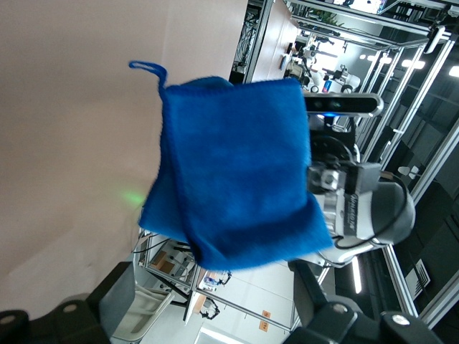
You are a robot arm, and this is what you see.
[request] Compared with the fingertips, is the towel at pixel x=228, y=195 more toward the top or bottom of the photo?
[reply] top
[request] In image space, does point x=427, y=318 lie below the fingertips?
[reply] yes
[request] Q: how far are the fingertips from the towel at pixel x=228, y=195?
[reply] 5.4 centimeters
